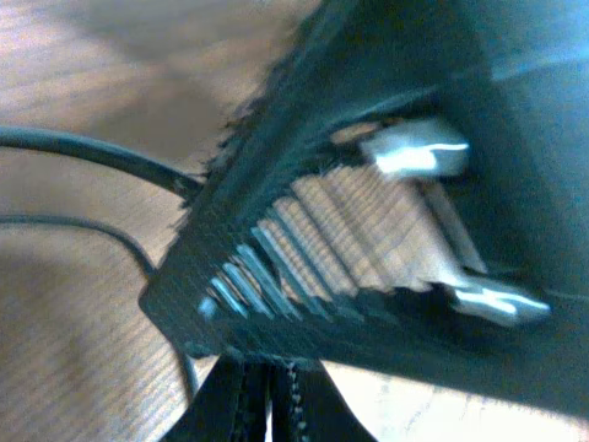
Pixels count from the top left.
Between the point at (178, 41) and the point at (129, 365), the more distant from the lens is the point at (178, 41).
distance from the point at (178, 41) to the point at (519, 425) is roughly 33.4 cm
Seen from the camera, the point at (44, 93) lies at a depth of 19.6 cm.
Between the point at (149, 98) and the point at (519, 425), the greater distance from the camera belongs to the point at (519, 425).
